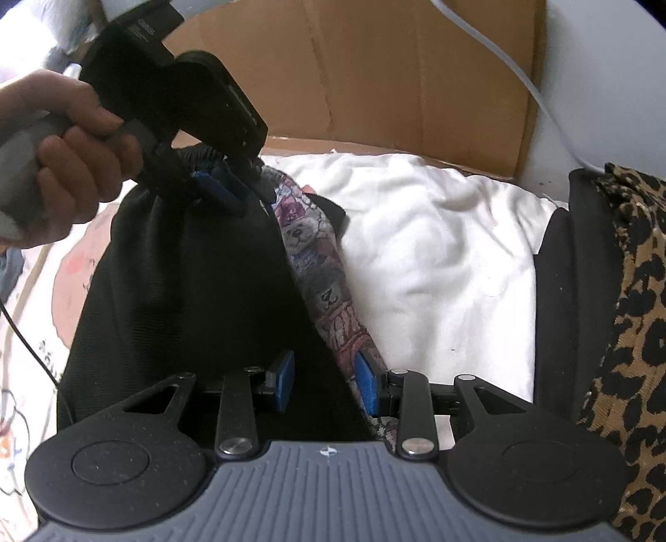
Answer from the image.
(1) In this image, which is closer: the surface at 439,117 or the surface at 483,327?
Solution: the surface at 483,327
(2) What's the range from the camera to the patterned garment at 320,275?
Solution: 7.8 inches
